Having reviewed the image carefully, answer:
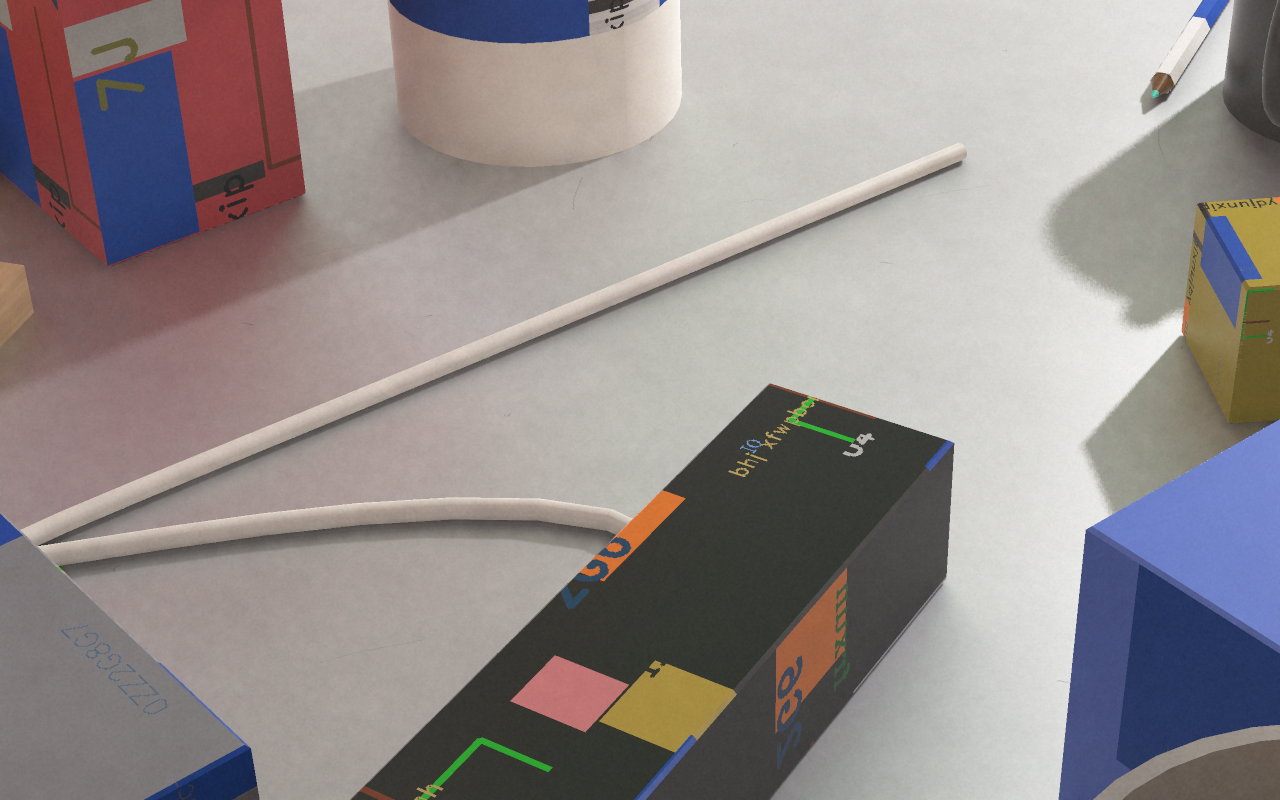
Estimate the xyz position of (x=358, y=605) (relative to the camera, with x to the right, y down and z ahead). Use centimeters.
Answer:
(-6.3, 4.6, 52.6)

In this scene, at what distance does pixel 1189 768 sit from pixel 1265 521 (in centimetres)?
10.4

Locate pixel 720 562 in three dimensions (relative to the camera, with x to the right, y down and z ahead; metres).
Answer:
(0.016, 0.033, 0.472)

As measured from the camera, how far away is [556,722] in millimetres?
435

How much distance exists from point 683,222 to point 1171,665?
0.27m

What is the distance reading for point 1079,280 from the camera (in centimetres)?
63.0

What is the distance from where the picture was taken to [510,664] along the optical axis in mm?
449

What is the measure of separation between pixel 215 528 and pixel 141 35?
0.503ft

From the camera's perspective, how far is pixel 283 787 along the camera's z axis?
479 mm

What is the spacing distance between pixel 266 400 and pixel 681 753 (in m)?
0.21

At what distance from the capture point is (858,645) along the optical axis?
1.608 feet

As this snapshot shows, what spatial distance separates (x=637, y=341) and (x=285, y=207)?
0.414ft

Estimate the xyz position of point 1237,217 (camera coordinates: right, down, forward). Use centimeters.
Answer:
(14.7, -4.5, 57.7)

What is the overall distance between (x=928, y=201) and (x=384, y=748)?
0.850 ft

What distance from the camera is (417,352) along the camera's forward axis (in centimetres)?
61.0

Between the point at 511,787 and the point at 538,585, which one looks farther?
the point at 538,585

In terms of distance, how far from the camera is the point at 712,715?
1.429 feet

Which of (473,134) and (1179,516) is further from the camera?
(473,134)

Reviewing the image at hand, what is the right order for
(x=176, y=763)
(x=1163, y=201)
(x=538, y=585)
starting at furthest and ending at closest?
(x=1163, y=201) > (x=538, y=585) > (x=176, y=763)

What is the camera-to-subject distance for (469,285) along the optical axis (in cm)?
63.7

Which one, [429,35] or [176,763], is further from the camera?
[429,35]

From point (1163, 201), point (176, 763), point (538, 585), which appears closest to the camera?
point (176, 763)

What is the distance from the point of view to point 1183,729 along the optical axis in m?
0.43
